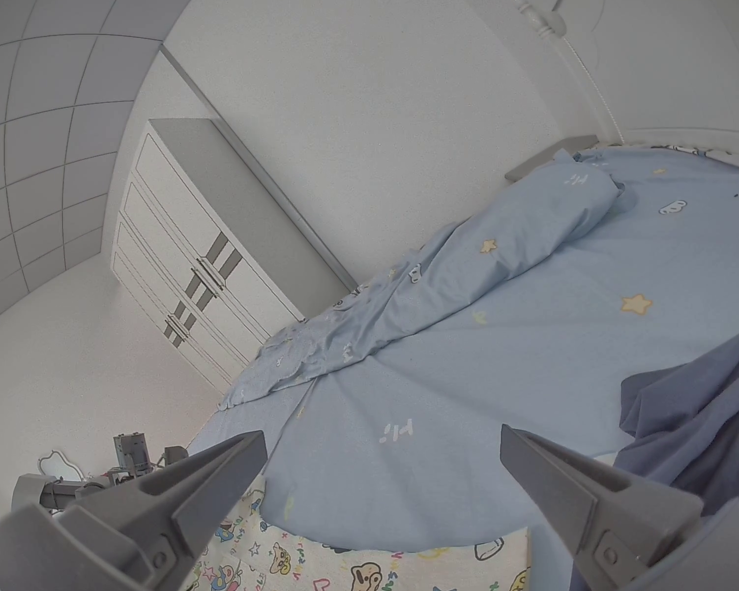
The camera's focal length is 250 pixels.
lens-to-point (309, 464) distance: 351 mm
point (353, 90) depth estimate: 1170 mm
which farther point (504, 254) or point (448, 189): point (448, 189)
